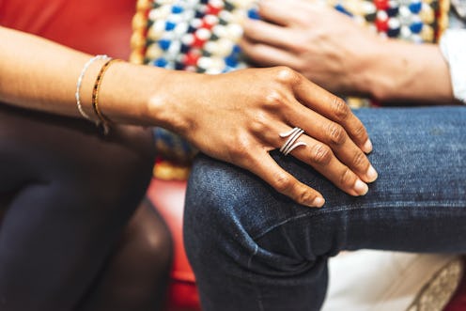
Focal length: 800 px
Input: How wide must the gripper open to fit around the silver ring at pixel (291,140)?
Output: roughly 2.1 cm
Input: What is the distance between the camera and the thin gold bracelet at pixel (96,97)?
Output: roughly 64.9 cm
